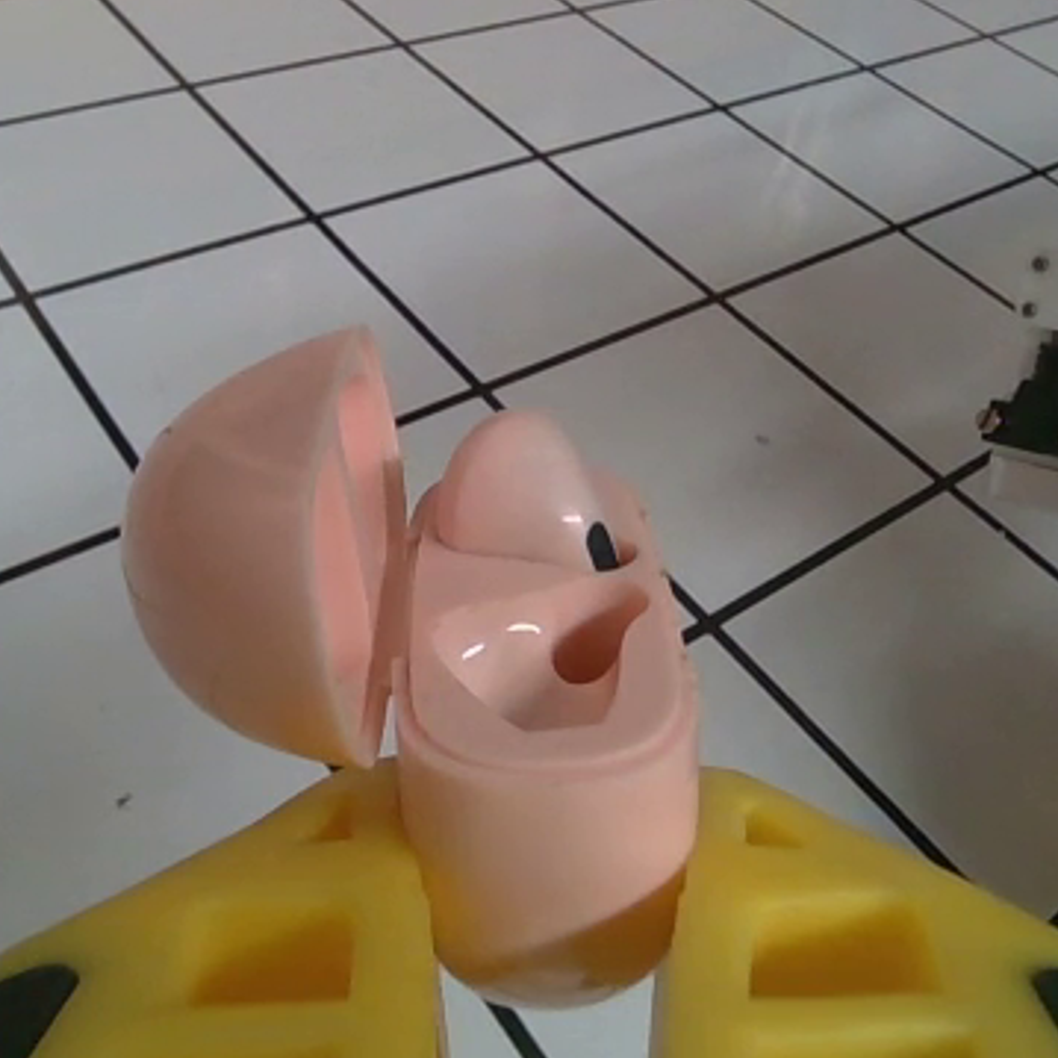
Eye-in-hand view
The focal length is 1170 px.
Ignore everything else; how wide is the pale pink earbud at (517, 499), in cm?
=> Roughly 1.2 centimetres.
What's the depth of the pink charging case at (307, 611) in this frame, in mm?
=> The pink charging case at (307, 611) sits about 77 millimetres away.
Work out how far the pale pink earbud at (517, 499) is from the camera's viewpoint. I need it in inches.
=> Looks like 3.6 inches.
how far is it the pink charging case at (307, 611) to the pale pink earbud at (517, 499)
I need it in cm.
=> approx 2.1 centimetres
